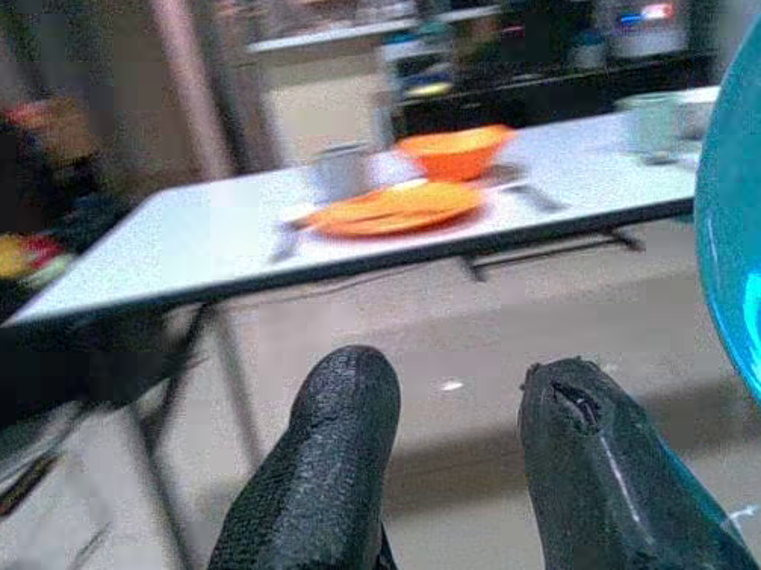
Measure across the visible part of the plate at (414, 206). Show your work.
Physical size ≈ 20.9 cm
Opposite edges: (317, 231), (479, 190)
Apparent size = √((479 − 317)² + (231 − 190)²) = 167 px
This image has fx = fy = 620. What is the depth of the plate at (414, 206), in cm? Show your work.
Depth = focal length × physical size / apparent size = 620 × 20.9 / 167 = 77.6 cm
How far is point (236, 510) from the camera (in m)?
0.066
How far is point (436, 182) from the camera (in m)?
0.828
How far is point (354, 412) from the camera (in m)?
0.079
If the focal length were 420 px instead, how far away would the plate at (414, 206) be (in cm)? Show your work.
Depth = focal length × physical size / apparent size = 420 × 20.9 / 167 = 52.6 cm
